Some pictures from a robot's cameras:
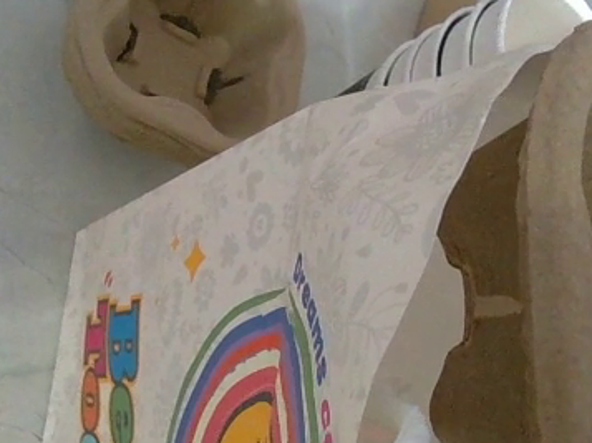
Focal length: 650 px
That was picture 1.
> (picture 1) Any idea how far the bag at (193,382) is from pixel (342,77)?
31.6 cm
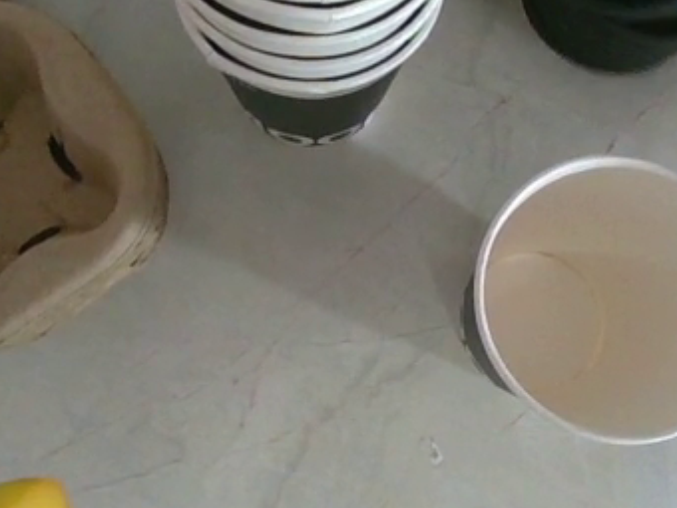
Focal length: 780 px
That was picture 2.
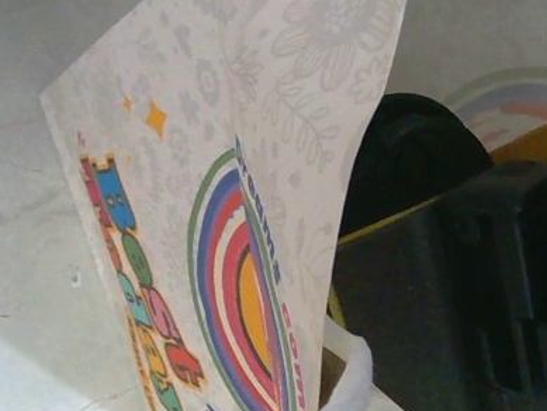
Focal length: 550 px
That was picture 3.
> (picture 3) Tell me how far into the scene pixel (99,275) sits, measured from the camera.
31.0 cm
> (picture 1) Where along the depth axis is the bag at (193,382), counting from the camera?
16.5 cm
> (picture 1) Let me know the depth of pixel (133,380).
20.7 cm
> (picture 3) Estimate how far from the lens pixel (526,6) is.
52.2 cm
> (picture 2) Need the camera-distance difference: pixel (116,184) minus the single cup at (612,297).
-5.5 cm
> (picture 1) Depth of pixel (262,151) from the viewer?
15.8 cm
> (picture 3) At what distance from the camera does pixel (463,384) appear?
11.3 cm
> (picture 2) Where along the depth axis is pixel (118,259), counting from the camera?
26.6 cm
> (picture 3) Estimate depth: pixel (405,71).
43.6 cm
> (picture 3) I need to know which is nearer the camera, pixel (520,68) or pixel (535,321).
pixel (535,321)
